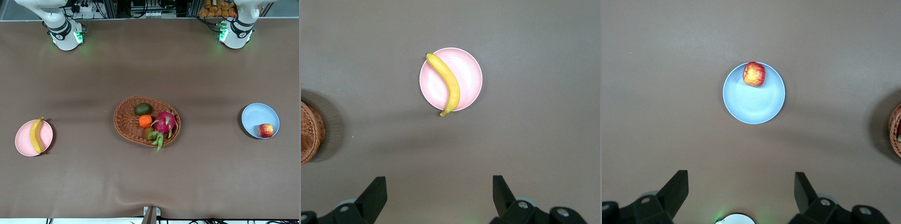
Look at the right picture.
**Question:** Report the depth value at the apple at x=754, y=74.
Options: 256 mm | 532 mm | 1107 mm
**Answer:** 532 mm

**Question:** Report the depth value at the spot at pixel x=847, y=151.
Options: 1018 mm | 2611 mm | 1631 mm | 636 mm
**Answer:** 636 mm

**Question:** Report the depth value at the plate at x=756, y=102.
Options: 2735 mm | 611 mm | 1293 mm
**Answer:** 611 mm

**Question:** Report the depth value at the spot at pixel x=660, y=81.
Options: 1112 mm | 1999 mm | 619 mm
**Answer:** 619 mm

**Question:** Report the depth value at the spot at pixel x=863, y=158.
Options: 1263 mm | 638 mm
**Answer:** 638 mm

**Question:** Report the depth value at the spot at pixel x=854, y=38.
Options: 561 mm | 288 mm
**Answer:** 561 mm

